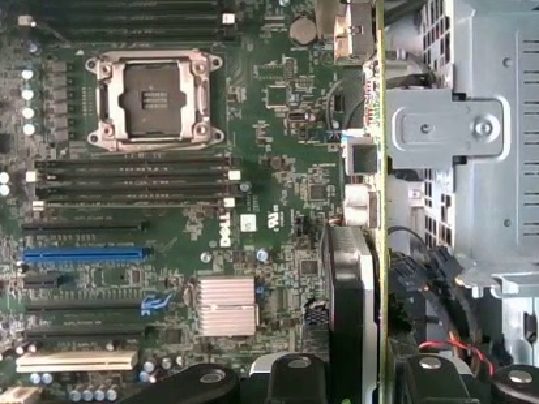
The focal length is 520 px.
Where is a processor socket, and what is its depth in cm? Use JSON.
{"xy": [153, 93], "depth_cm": 38.7}
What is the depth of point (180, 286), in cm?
39.5
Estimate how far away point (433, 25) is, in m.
0.369
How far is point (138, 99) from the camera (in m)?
0.387
